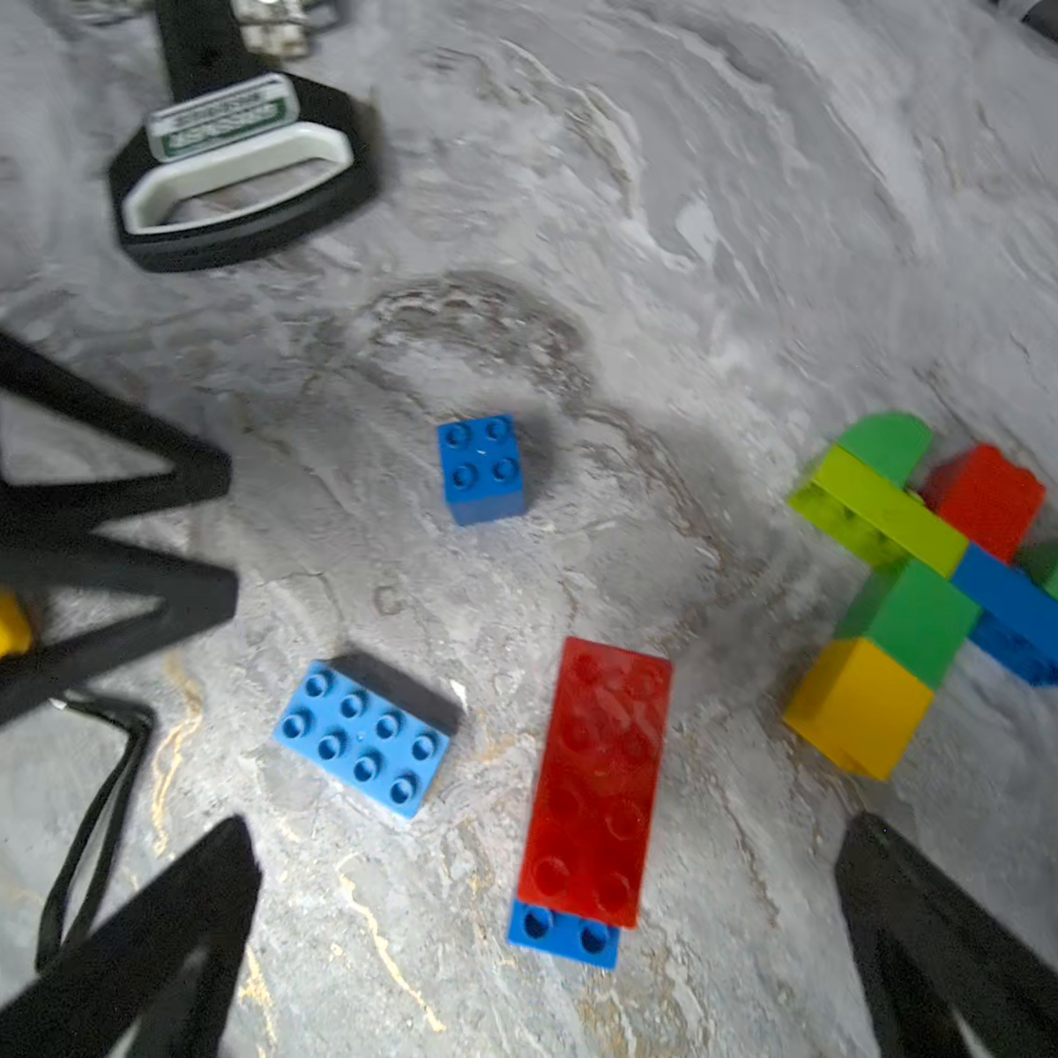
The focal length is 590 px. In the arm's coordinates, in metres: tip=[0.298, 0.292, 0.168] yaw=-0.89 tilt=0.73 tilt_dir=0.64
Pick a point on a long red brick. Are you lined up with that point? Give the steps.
Long red brick: pixel (598, 778)
Going straight down, the gripper lands at: (545, 793)
Offset right in the picture ≈ 0.014 m
Offset up in the picture ≈ 0.003 m
Picture right, in the arm's axes = (cos(yaw), sin(yaw)) = (cos(-0.89), sin(-0.89)) = (0.629, -0.777)
Picture up, in the arm's axes = (-sin(yaw), cos(yaw)) = (0.777, 0.629)
Move = offset right × picture right + offset up × picture up = 0.014 × (0.629, -0.777) + 0.003 × (0.777, 0.629) = (0.011, -0.009) m
New position = tip + move = (0.298, 0.292) + (0.011, -0.009) = (0.309, 0.283) m
Length of the move = √(0.011² + (-0.009)²) = 0.014 m
Lined up (within 0.02 m)? 0.014 < 0.02, so yes
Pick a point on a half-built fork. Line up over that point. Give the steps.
Half-built fork: pixel (950, 566)
Going straight down, the gripper lands at: (545, 793)
Offset right in the picture ≈ 0.164 m
Offset up in the picture ≈ 0.071 m
Picture right, in the arm's axes = (cos(yaw), sin(yaw)) = (cos(-0.89), sin(-0.89)) = (0.629, -0.777)
Picture up, in the arm's axes = (-sin(yaw), cos(yaw)) = (0.777, 0.629)
Move = offset right × picture right + offset up × picture up = 0.164 × (0.629, -0.777) + 0.071 × (0.777, 0.629) = (0.158, -0.083) m
New position = tip + move = (0.298, 0.292) + (0.158, -0.083) = (0.456, 0.209) m
Length of the move = √(0.158² + (-0.083)²) = 0.178 m
Already lined up (within 0.02 m)? 0.178 ≥ 0.02, so no
